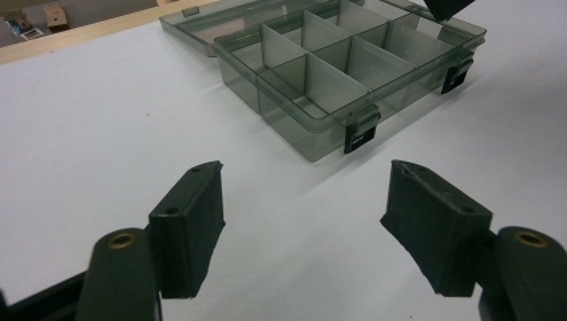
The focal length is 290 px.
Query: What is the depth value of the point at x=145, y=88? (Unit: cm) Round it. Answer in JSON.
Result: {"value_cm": 26}
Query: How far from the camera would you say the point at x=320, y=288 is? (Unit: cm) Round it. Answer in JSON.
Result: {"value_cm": 15}
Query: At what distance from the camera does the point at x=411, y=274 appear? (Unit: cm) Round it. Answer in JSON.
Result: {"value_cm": 16}
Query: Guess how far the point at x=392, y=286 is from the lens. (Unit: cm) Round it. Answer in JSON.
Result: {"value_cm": 15}
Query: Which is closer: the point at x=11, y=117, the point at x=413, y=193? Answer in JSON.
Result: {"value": "point at x=413, y=193"}
